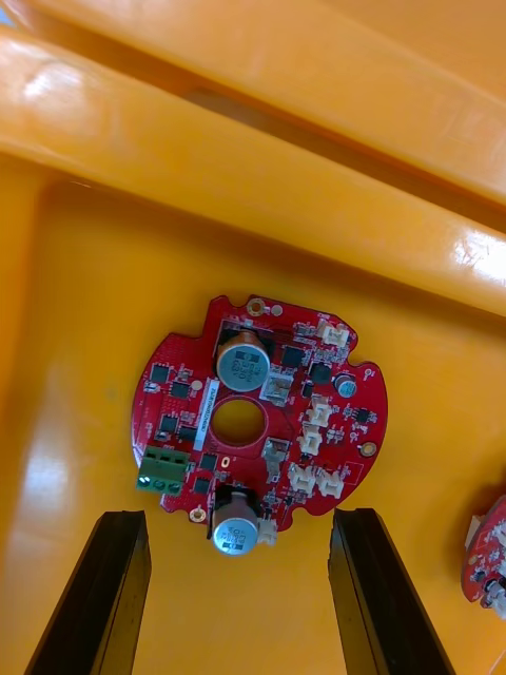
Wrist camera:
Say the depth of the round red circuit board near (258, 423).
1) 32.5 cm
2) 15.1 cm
2
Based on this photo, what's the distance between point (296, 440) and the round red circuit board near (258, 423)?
1.5 cm
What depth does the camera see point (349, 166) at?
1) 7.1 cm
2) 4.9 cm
1
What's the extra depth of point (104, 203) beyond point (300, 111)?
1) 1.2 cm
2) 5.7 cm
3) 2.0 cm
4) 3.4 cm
2
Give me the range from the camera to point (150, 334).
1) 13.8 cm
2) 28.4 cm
1
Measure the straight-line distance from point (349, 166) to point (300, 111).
1.3 cm
